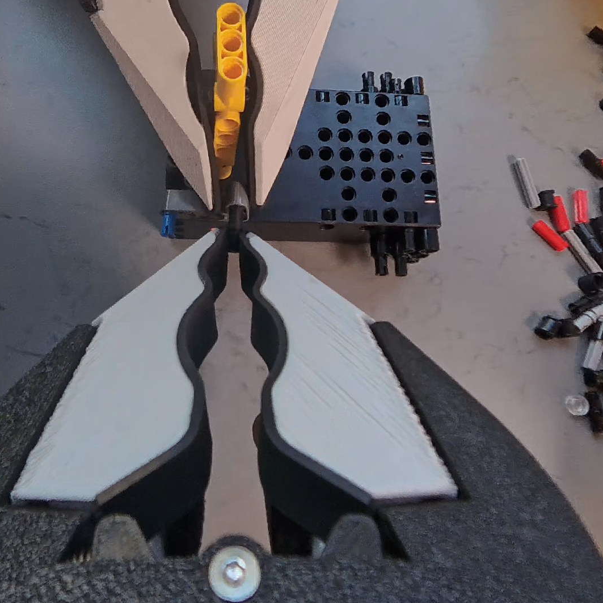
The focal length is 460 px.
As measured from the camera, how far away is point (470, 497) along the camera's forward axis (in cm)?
6.9

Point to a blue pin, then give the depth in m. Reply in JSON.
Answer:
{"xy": [167, 224], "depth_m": 0.154}

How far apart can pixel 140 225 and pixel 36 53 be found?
92mm

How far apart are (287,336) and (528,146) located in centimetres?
19.0

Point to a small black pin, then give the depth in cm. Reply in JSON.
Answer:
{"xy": [234, 215], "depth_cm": 14.7}

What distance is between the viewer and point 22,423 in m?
0.07

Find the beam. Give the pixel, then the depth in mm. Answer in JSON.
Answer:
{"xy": [230, 66], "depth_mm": 113}

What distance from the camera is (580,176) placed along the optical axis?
0.23m

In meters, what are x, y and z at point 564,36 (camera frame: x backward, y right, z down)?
(-0.245, 0.129, -0.134)

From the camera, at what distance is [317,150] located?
0.18 metres

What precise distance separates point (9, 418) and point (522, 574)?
7.6 cm

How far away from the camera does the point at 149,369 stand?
0.08 m

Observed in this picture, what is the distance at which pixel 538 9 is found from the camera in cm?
24.5

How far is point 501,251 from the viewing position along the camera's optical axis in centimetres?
21.5

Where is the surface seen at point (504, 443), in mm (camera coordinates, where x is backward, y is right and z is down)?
(-78, 30, 22)

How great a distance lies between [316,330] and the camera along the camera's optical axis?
0.313 ft
